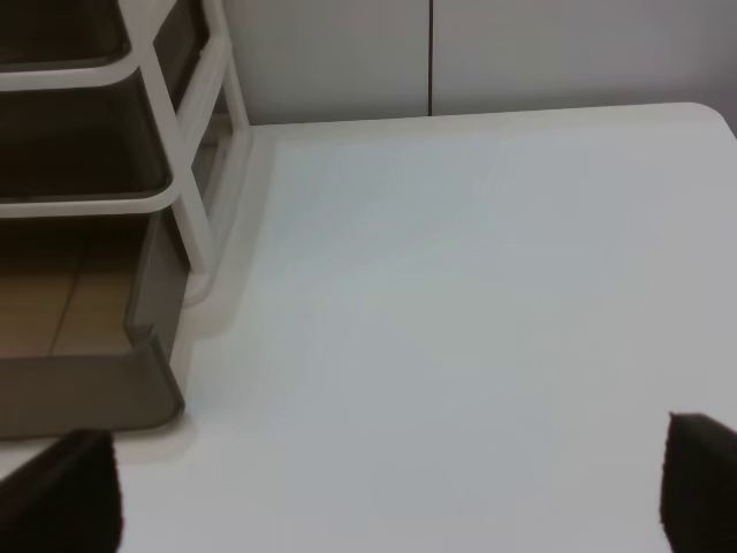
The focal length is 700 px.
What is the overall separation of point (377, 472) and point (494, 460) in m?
0.069

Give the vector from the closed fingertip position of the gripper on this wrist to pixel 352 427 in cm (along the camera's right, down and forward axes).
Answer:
(-1.4, 6.2, 31.0)

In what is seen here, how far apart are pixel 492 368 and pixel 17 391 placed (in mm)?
281

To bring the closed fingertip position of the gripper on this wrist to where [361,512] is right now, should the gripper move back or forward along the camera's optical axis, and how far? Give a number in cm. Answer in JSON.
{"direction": "forward", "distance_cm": 27.4}

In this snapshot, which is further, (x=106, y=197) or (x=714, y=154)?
(x=714, y=154)

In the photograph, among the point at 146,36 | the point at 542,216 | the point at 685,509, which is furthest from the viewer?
the point at 542,216

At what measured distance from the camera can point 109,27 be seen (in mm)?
371

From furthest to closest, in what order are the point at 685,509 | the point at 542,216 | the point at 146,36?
the point at 542,216
the point at 146,36
the point at 685,509

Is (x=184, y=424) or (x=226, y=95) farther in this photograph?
(x=226, y=95)

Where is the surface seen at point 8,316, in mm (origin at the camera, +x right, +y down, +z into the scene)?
(-250, 27, 489)

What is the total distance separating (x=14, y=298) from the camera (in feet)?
1.637

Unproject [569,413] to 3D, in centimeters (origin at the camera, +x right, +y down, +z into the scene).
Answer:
(12.2, 8.3, 43.3)

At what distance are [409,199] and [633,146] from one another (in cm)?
20.9

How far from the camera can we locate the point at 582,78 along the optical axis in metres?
0.692

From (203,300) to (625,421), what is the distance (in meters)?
0.296

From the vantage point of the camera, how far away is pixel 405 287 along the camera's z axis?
20.13 inches

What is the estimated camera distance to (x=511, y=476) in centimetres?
40.6

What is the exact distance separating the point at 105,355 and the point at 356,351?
0.534 ft

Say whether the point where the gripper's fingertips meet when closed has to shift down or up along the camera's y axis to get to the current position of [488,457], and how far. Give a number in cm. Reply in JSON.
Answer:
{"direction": "down", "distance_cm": 7.6}

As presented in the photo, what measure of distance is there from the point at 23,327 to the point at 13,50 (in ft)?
0.640

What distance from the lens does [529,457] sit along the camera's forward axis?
41.3 cm

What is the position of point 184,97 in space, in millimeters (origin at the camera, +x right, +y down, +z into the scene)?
(-134, -129, 506)

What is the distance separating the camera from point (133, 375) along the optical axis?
39.1 centimetres

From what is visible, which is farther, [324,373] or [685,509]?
[324,373]

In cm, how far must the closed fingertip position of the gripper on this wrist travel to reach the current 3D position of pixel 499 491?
30.2

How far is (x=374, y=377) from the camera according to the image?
456 millimetres

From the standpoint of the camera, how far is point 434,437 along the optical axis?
42.4cm
